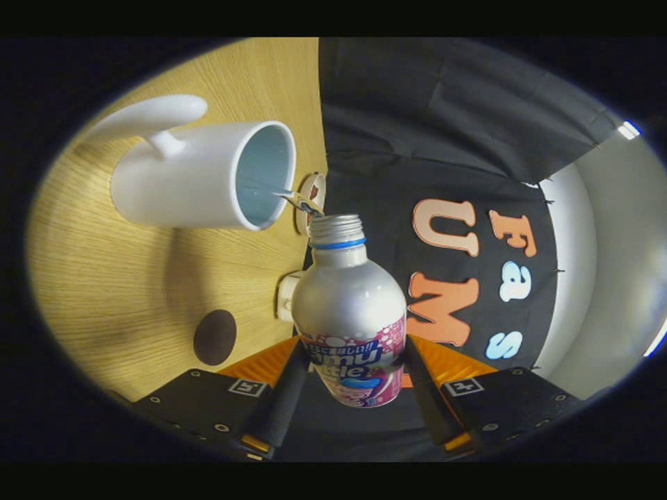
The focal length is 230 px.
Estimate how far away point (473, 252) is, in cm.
82.9
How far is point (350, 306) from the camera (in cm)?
10.5
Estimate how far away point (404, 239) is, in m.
0.851
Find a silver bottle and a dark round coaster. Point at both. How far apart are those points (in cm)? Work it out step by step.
Silver bottle: pixel (349, 301), depth ~ 10.5 cm
Dark round coaster: pixel (219, 318), depth ~ 25.6 cm
Difference across the image ~ 18.6 cm
Depth difference = 25.6 - 10.5 = 15.1 cm
Distance = sqrt(difference across the image**2 + depth difference**2) = sqrt(18.6**2 + 15.1**2) = 24.0 cm
